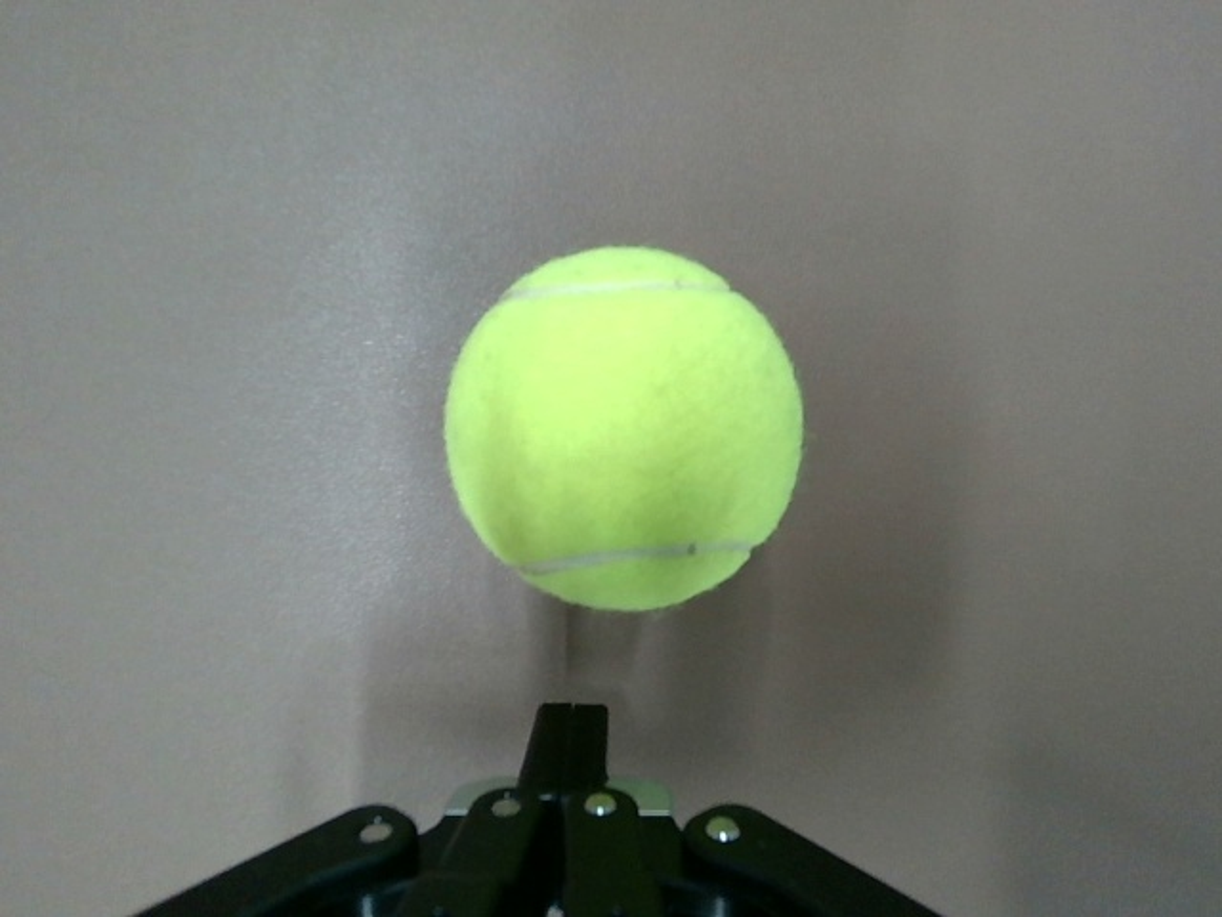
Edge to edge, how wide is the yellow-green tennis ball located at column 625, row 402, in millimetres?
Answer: Roughly 59 millimetres
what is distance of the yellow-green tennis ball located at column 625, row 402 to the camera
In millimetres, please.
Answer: Roughly 112 millimetres
